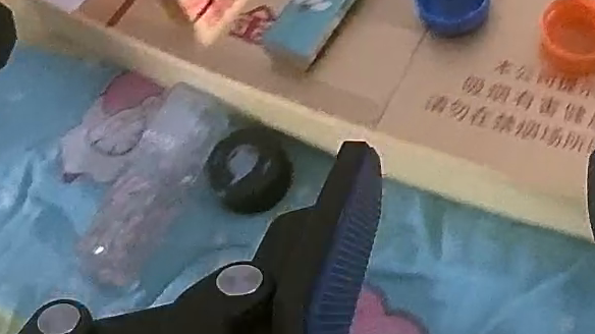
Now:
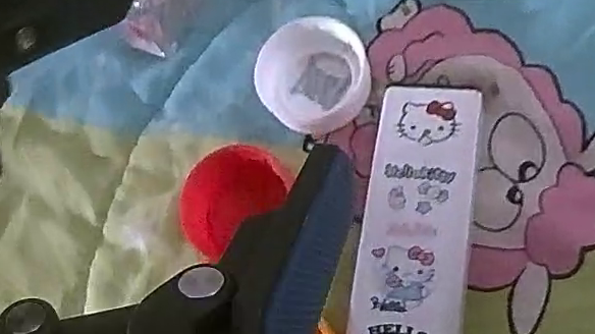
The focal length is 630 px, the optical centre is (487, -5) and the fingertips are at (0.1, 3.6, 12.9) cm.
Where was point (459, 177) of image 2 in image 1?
out of view
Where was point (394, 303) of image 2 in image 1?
out of view
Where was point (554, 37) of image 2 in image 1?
[458, 326]
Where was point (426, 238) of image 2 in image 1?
out of view
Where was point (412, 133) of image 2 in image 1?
out of view
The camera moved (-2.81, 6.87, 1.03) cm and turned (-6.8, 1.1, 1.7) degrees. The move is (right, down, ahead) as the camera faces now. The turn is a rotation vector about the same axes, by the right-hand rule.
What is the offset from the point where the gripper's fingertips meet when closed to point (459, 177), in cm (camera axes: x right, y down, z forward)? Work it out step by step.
Match in image 1: out of view, so can't triangulate
Depth ≈ 14.1 cm
Right of the camera = (x − centre x) × depth ÷ focal length = (459 − 487) × 14.1 ÷ 630 = -0.6 cm
Down from the camera = (y − centre y) × depth ÷ focal length = (177 − (-5)) × 14.1 ÷ 630 = 4.1 cm
From the fingertips = (right, down, depth) − fingertips = (-0.6, 4.1, 14.1) − (0.1, 3.6, 12.9) = (-0.7, 0.5, 1.2) cm
Between the fingers? maybe
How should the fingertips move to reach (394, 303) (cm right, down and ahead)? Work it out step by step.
Match in image 1: out of view, so can't triangulate
Depth ≈ 12.4 cm
Right of the camera ≈ -2.0 cm
Down from the camera ≈ 6.7 cm
From the fingertips = (right, down, depth) − fingertips = (-2.0, 6.7, 12.4) − (0.1, 3.6, 12.9) = (-2.1, 3.1, -0.5) cm
Between the fingers? no
